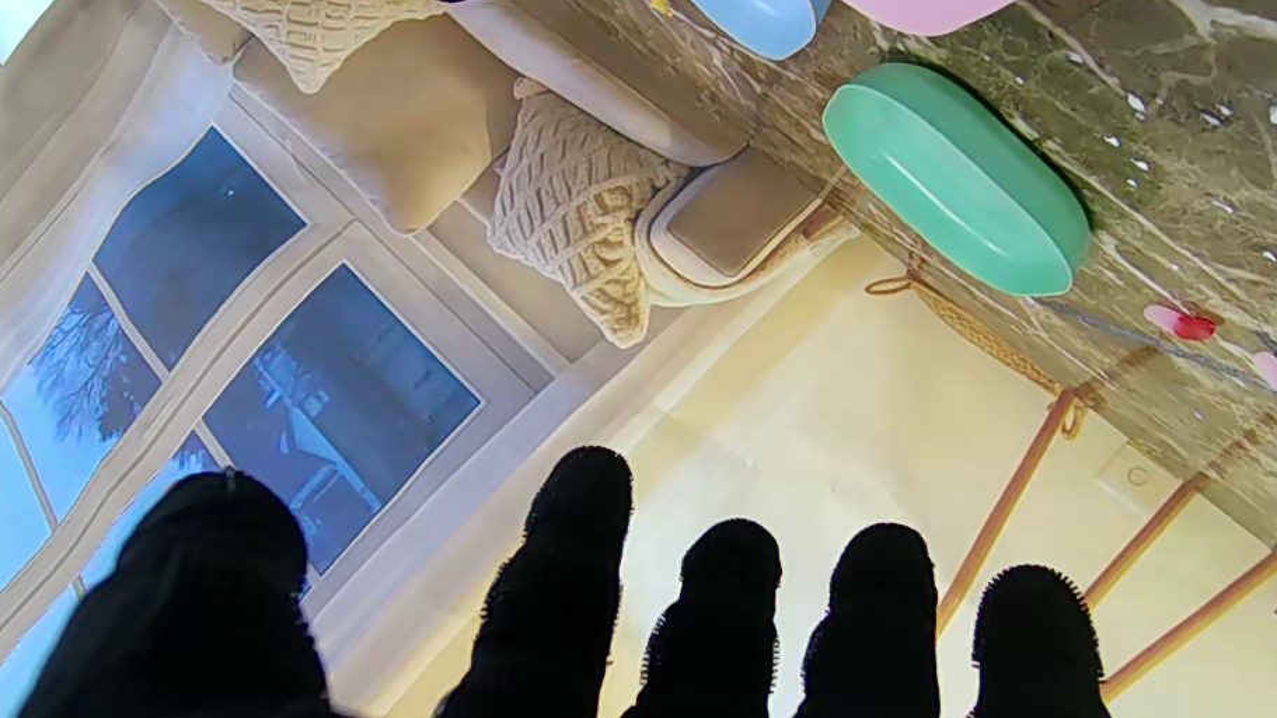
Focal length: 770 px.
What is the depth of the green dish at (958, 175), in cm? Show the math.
True size ≈ 12.2 cm
Opposite edges: (855, 80), (1072, 282)
Apparent size = √((1072 - 855)² + (282 - 80)²) = 296 px
Depth = focal length · true size / apparent size = 770 · 12.2 / 296 = 31.7 cm
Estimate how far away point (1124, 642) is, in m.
0.496
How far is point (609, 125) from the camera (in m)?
0.697
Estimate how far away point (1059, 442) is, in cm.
53.3
